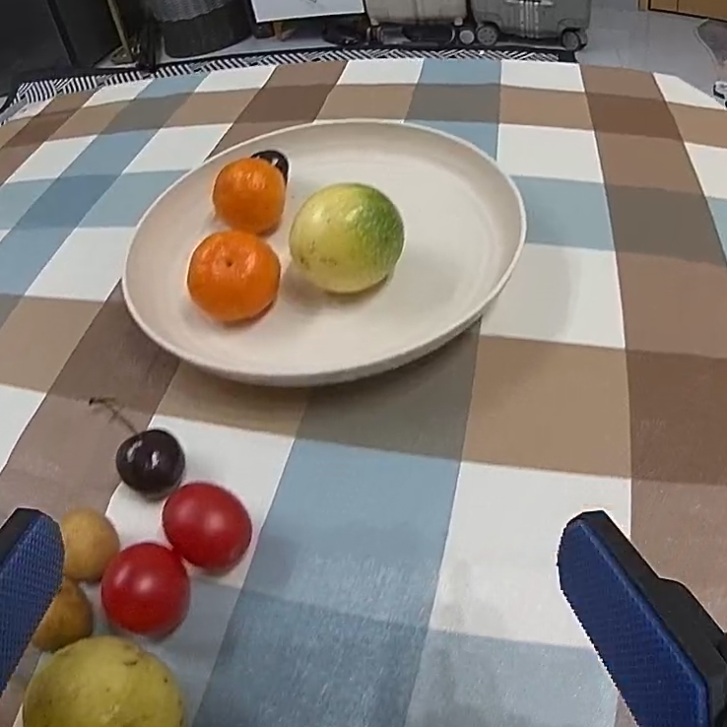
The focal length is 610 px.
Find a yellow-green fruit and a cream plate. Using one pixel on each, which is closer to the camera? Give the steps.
Yellow-green fruit: pixel (345, 237), depth ≈ 29.4 cm
Cream plate: pixel (446, 216), depth ≈ 35.5 cm
Comparison: 29.4 < 35.5
Answer: yellow-green fruit
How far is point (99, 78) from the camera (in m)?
2.194
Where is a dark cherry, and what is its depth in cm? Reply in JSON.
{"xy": [148, 462], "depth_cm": 25.8}
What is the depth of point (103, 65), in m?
2.303
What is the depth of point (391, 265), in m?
0.312
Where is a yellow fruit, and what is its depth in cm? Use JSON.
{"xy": [103, 715], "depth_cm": 15.9}
